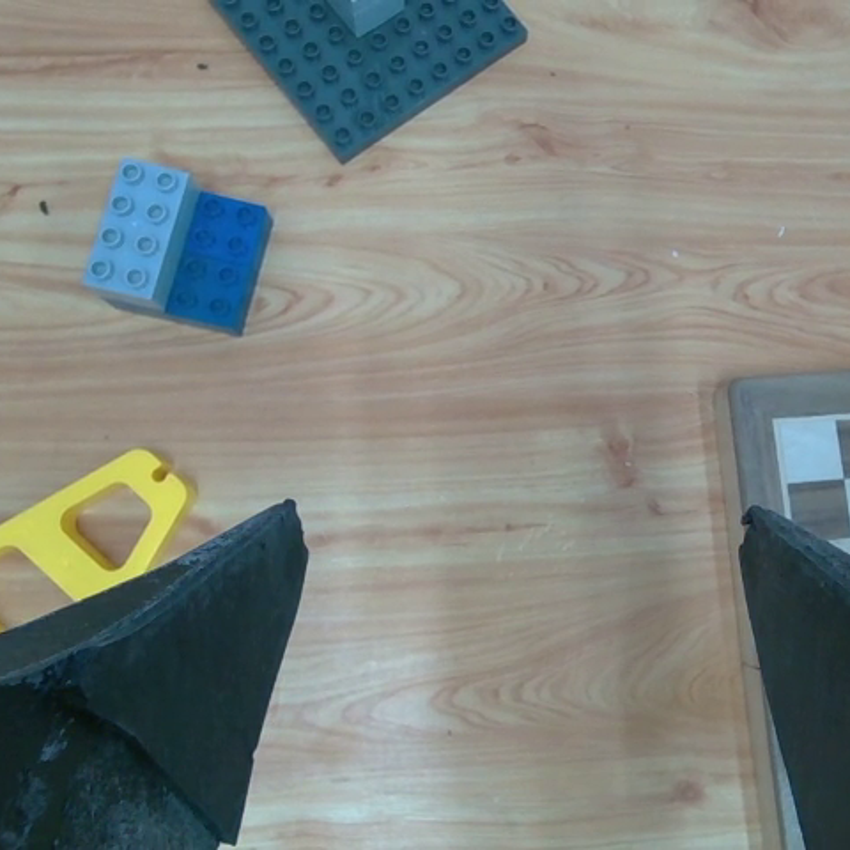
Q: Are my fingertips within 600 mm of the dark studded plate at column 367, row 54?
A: Yes
